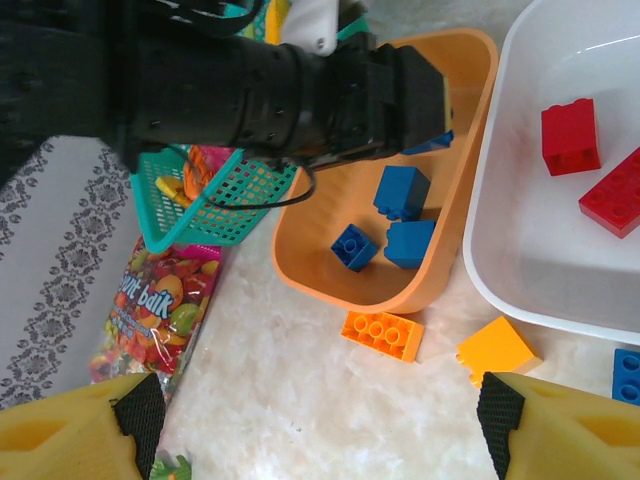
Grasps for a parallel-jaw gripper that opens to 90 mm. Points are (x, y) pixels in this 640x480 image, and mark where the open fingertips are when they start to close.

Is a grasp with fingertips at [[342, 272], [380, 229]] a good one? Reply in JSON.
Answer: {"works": true}

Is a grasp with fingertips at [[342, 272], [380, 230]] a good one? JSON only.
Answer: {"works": true}

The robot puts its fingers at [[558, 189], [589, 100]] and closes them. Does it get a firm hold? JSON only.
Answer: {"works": true}

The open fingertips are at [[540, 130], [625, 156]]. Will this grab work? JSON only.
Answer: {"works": false, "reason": "blocked"}

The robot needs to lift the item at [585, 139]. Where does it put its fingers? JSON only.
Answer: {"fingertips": [[567, 95], [570, 197]]}

